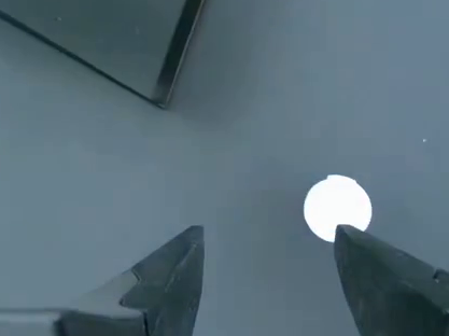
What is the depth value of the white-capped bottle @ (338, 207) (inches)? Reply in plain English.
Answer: That's 6 inches.
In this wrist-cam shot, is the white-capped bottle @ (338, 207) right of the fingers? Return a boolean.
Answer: True
